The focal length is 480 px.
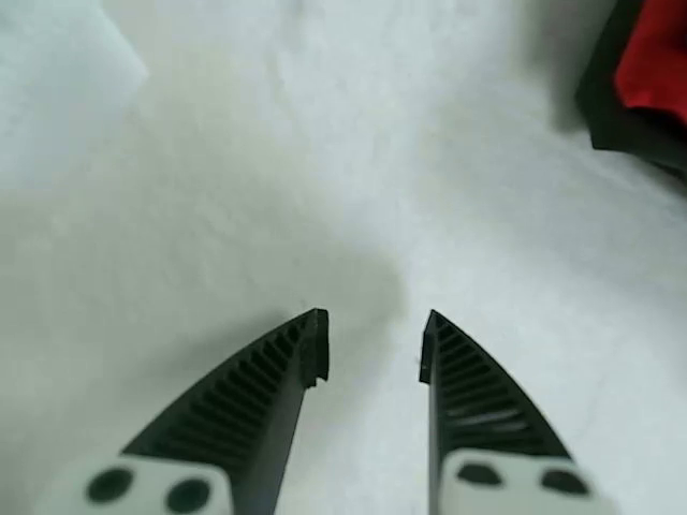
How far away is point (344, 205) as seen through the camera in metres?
0.132

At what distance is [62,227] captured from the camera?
123mm

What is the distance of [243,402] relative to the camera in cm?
9.5

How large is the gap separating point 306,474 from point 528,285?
0.269 ft

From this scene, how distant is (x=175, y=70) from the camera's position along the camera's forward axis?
0.411ft

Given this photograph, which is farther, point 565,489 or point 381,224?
point 381,224

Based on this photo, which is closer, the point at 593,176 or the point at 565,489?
the point at 565,489

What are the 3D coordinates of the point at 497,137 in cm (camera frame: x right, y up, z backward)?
(4.0, 3.4, -13.8)

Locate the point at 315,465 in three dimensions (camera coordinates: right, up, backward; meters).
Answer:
(-0.011, -0.057, -0.133)

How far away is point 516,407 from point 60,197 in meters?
0.117

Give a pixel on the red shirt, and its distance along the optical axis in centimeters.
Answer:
[655,63], 10.8 centimeters

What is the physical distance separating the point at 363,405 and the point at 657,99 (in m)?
0.104

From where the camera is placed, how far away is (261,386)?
0.331 feet

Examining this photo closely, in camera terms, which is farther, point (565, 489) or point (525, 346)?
point (525, 346)

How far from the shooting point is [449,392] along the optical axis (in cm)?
9.7

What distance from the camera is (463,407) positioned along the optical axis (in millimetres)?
92

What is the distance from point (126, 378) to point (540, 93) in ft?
0.450

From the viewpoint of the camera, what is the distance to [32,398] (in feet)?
0.402
